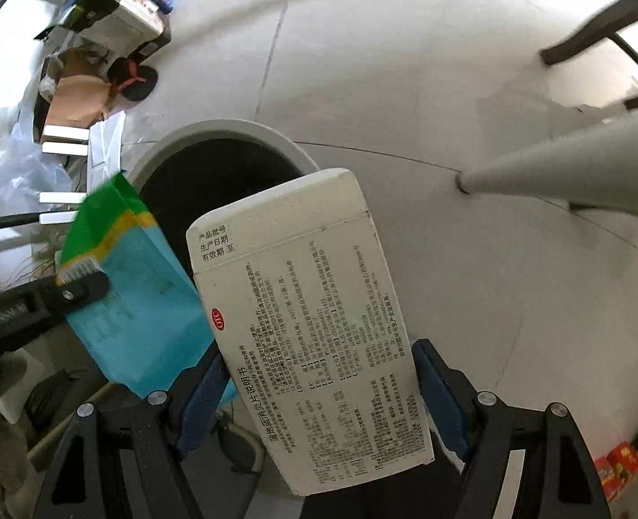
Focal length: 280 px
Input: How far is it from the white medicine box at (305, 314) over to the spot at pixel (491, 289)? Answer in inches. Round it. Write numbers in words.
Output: Nineteen inches
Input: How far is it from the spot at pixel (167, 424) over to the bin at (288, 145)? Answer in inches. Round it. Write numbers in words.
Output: Eight inches
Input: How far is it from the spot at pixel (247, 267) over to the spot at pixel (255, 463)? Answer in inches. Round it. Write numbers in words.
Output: Twenty-five inches
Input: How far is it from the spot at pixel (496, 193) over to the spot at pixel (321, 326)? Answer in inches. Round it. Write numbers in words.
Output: Fourteen inches
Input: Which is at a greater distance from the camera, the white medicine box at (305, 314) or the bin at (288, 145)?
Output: The bin
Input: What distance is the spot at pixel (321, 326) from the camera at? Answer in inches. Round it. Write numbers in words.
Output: Four inches
